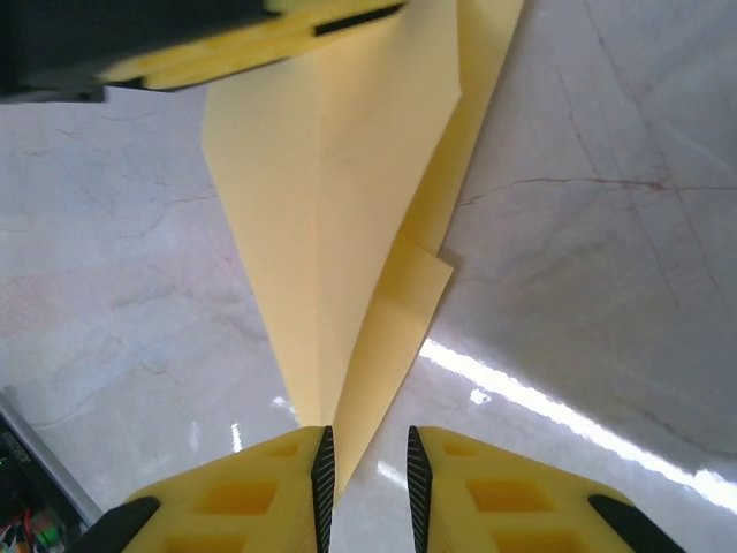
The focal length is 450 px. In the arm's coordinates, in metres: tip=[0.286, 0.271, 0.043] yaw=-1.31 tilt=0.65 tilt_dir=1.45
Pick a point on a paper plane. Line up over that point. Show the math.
Paper plane: at (333, 195)
Spot straight below the gripper: (443, 385)
Error right in the image ≈ -0.034 m
Error up in the image ≈ 0.050 m
Image right, in the arm's axes = (cos(yaw), sin(yaw)) = (cos(-1.31), sin(-1.31)) = (0.258, -0.966)
Image up, in the arm's axes = (-sin(yaw), cos(yaw)) = (0.966, 0.258)
Move = error right * image right + error up * image up = -0.034 * (0.258, -0.966) + 0.050 * (0.966, 0.258) = (0.040, 0.046) m
New position = tip + move = (0.286, 0.271) + (0.040, 0.046) = (0.326, 0.317) m
Distance to move = sqrt(0.040^2 + 0.046^2) = 0.061 m
Already lined up (within 0.02 m)? 0.061 >= 0.02, so no
